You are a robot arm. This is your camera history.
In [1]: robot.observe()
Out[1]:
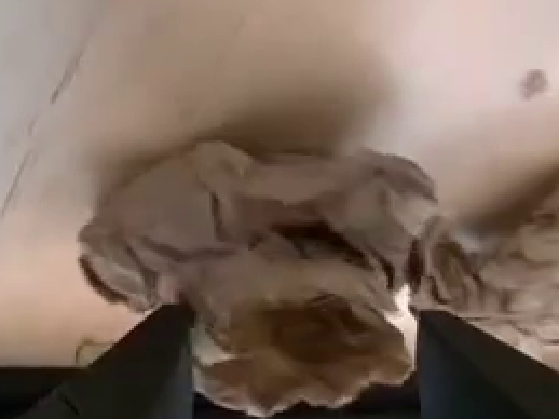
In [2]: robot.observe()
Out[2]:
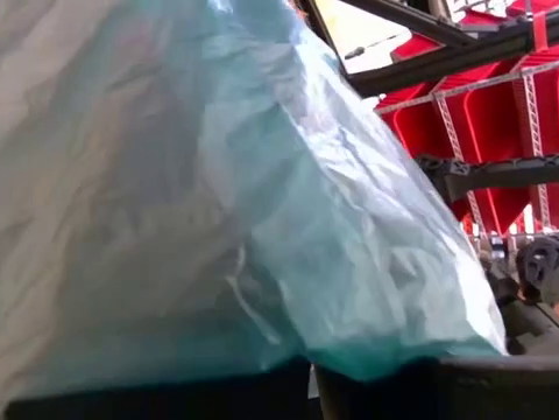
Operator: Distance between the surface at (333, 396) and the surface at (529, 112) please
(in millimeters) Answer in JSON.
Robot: {"estimate_mm": 2291}
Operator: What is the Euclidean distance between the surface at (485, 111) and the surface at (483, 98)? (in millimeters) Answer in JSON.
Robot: {"estimate_mm": 76}
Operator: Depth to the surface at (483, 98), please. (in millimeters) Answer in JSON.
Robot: {"estimate_mm": 1985}
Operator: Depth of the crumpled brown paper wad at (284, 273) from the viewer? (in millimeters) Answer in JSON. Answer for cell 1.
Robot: {"estimate_mm": 110}
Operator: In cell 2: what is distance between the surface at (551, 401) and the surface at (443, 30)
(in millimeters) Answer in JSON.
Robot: {"estimate_mm": 610}
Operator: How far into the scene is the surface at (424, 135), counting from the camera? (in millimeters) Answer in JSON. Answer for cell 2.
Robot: {"estimate_mm": 2247}
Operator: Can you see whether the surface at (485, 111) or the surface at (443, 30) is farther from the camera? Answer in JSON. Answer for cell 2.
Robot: {"estimate": "surface at (485, 111)"}
